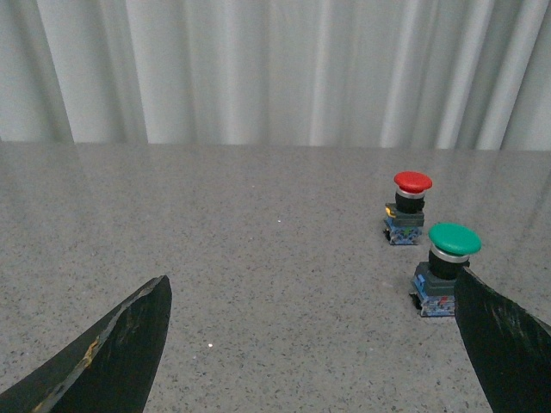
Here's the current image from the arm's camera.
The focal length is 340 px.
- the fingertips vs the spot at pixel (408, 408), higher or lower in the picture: higher
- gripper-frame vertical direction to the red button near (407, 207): down
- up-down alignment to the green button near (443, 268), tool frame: down 0.109 m
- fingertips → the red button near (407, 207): 0.301 m
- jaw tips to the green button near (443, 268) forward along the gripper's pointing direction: 0.139 m
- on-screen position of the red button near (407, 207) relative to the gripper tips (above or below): above
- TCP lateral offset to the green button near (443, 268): right 0.128 m
